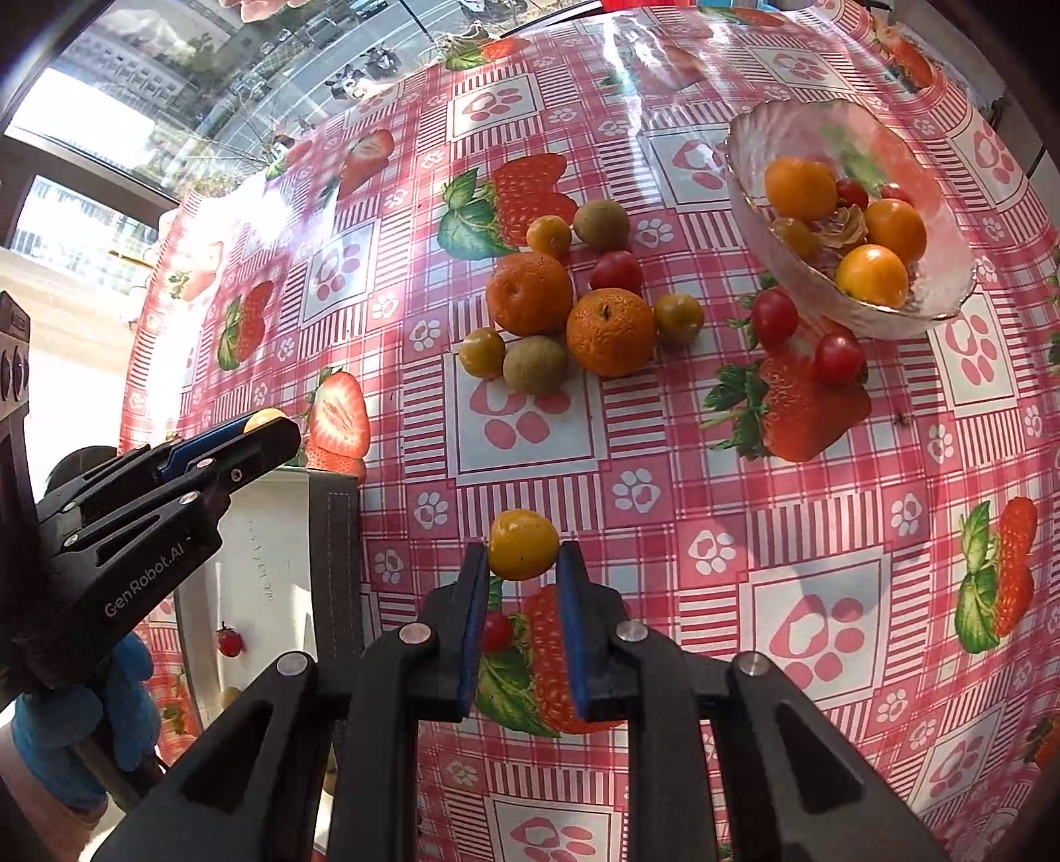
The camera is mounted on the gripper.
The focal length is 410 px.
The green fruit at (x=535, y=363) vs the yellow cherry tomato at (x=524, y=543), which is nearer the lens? yellow cherry tomato
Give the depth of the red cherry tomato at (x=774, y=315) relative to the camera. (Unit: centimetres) 13.6
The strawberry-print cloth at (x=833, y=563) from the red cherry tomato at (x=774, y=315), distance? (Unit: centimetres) 10.7
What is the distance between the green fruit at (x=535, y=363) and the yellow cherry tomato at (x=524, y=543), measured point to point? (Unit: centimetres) 8.0
